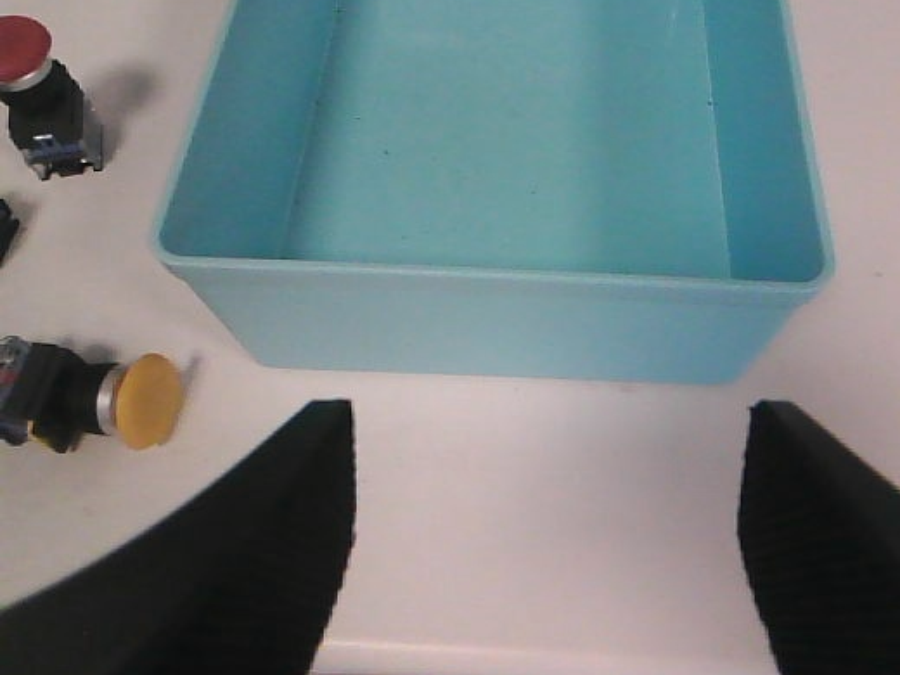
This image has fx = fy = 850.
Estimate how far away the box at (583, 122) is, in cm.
32.7
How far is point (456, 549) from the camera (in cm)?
34.4
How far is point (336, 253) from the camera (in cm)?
40.8
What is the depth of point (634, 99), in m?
0.464
